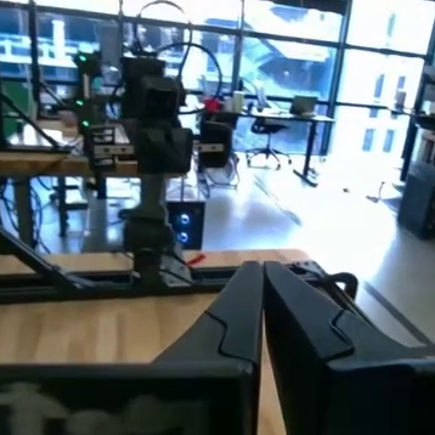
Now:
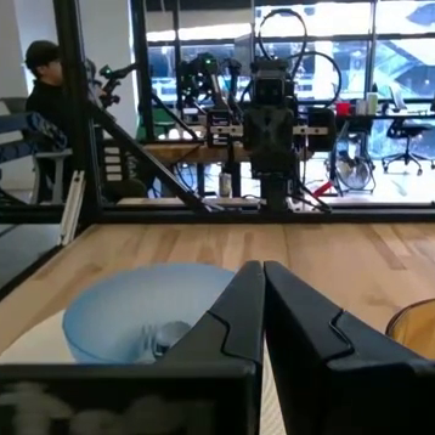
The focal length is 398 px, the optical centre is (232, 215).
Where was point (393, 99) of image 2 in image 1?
[257, 95]
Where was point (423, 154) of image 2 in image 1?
[281, 149]
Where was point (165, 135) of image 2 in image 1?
[19, 137]
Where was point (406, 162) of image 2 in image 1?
[267, 156]
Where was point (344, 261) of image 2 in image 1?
hidden
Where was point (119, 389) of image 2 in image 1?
on the gripper
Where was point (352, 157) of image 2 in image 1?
hidden
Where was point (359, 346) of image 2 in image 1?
on the gripper
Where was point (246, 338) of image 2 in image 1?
on the gripper
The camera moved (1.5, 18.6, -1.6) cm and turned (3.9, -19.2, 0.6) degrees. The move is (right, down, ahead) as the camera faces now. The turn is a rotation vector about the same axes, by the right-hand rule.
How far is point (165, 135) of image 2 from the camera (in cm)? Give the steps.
Same point in image 1: (19, 137)
Lens distortion: small
Without the rotation = (19, 137) rotated by (-3.9, 19.2, -0.6) degrees = (170, 173)
Disparity in y = 173 - 135 = 38 px
Pixels from centre = 173 - 215 = -42 px
Depth = (focal length * move down - pixels from centre * move ahead) / disparity = (398 * 18.6 - (-42) * (-1.6)) / 38 = (7402.8 - 67.2) / 38 = 7335.6 / 38 = 193.0 cm
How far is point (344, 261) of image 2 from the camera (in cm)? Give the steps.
Same point in image 1: hidden, so can't triangulate
Depth by eye ≈ 58.7 cm
